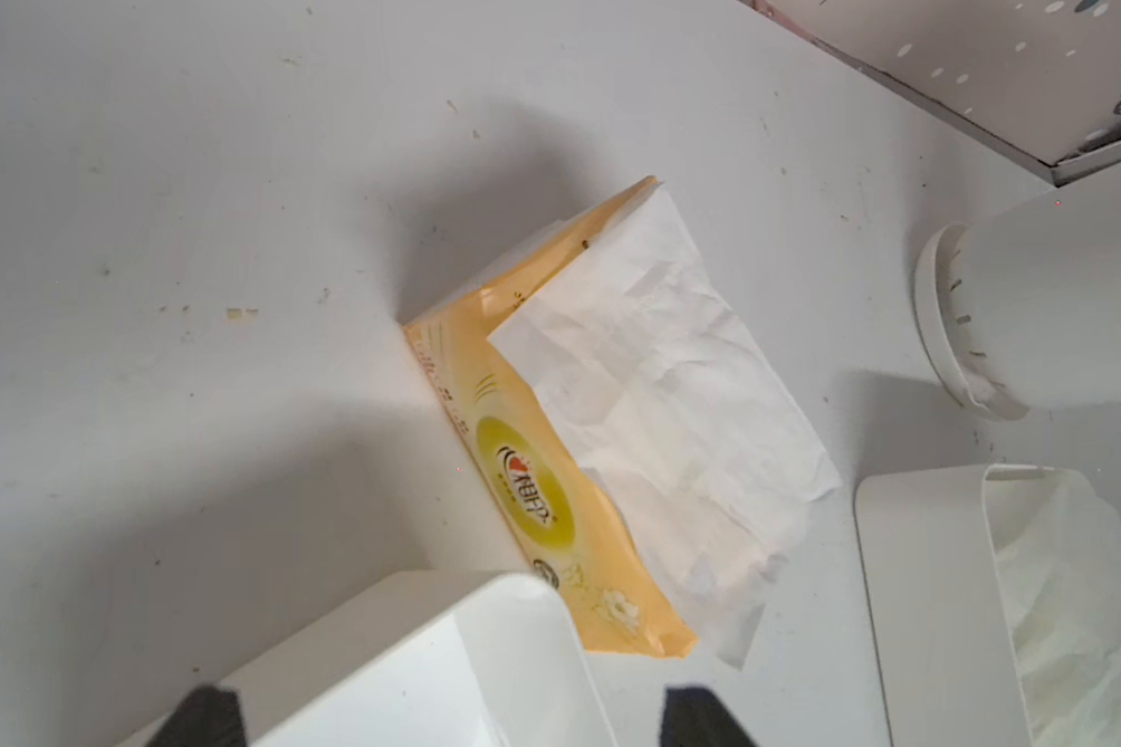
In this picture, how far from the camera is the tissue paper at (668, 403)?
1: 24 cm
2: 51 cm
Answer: 1
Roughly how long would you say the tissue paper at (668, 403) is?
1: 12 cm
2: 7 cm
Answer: 1
